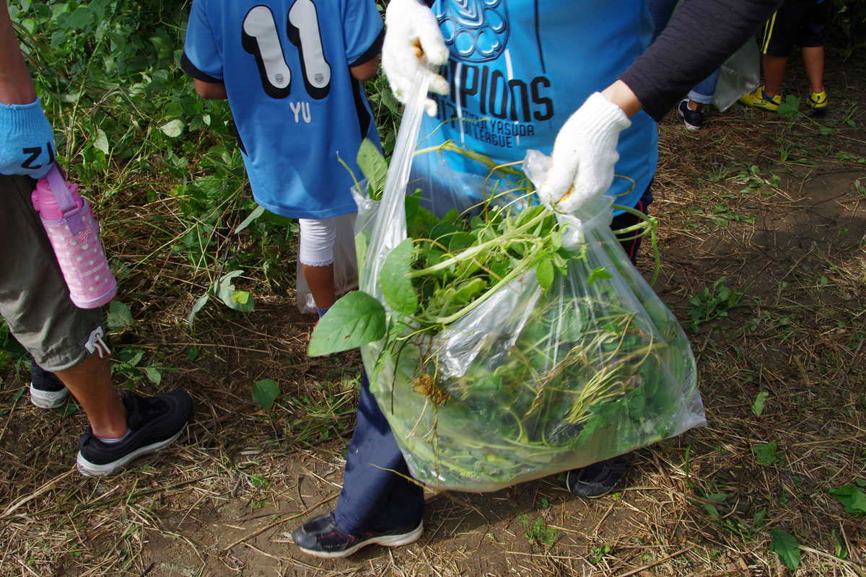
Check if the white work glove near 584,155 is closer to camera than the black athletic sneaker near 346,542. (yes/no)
Yes

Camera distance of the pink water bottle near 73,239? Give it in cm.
147.2 cm or so.

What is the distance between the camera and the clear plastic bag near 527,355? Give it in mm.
Depth: 1178 mm.

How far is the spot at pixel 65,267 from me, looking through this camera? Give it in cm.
Somewhere near 148.8 cm.

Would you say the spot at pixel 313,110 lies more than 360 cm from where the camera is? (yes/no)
No

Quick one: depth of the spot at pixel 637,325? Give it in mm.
I'd estimate 1212 mm.

